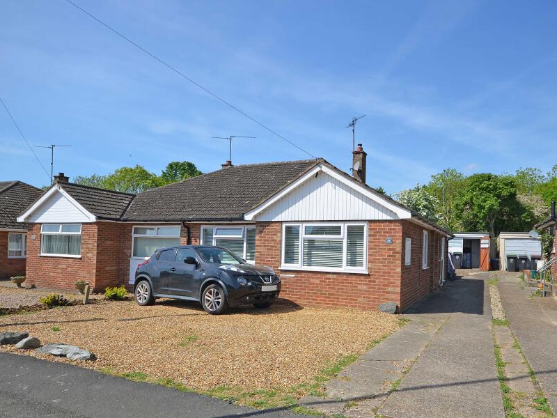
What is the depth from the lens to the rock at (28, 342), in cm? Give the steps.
Edge pixels: (15, 345), (41, 343)
Physical size parallel to the image plane ≈ 38.8 cm
Size in pixels = √((41 − 15)² + (345 − 343)²) = 26 px
Focal length ≈ 360 px
Distance = focal length × physical size / size in pixels = 360 × 38.8 / 26 = 537.2 cm
